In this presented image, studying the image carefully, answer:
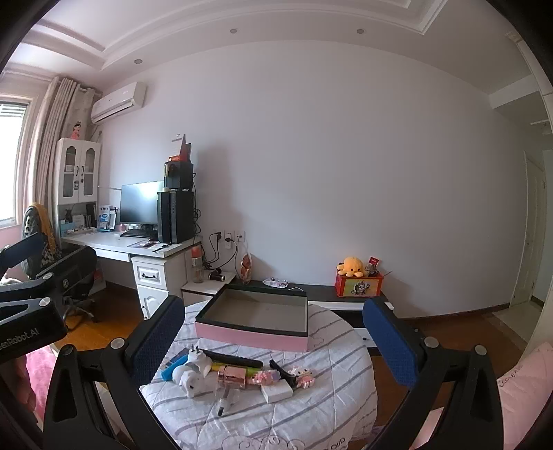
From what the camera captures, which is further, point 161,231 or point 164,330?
point 161,231

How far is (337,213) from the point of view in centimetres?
152.0

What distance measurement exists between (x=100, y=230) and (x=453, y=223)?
3.485 metres

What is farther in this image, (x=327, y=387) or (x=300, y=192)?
(x=300, y=192)

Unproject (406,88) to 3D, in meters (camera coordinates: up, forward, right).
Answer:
(1.308, 1.248, 1.186)

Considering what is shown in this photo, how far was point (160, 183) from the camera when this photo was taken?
151.1cm

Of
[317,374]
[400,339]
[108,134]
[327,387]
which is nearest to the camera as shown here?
[400,339]

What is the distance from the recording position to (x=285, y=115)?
4.783 ft

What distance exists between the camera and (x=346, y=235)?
1535 millimetres

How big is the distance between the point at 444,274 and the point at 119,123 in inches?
143.20

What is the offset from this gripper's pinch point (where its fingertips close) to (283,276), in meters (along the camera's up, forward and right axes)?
(-0.267, 1.520, 0.092)

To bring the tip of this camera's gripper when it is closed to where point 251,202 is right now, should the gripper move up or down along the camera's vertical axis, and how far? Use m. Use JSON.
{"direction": "up", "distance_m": 0.296}

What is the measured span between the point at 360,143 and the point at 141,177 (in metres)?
1.941

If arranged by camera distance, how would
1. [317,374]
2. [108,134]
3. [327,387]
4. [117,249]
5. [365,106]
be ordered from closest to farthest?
[327,387] → [317,374] → [117,249] → [365,106] → [108,134]

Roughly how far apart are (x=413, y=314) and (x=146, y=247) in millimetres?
2240

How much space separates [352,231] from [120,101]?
2.568 meters

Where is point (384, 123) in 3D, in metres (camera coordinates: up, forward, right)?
(0.910, 1.353, 0.899)

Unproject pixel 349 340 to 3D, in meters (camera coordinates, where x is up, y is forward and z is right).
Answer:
(-0.268, 0.480, 0.200)

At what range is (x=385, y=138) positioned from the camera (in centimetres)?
137.4

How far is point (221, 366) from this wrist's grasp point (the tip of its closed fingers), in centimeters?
31.3

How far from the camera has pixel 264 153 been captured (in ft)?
5.002

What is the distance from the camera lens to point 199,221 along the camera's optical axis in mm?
1674

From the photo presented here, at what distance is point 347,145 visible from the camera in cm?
143.1

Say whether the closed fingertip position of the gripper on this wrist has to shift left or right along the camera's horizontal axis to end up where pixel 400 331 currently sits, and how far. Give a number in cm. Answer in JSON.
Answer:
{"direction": "right", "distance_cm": 5.4}

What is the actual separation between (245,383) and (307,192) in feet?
4.519

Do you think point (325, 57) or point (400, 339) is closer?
point (400, 339)

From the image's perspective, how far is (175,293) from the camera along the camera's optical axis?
1303 mm
